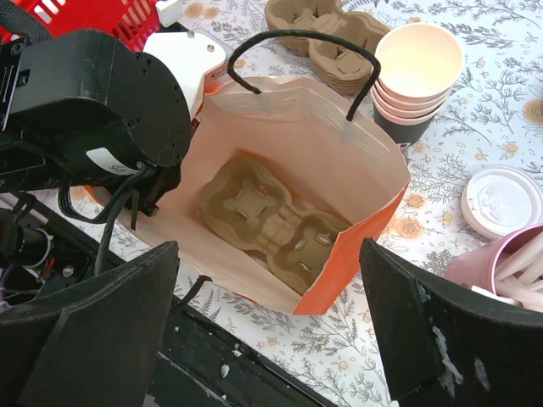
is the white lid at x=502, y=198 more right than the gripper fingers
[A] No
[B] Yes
[B] Yes

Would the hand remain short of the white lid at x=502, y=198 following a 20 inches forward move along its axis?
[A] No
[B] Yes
[A] No

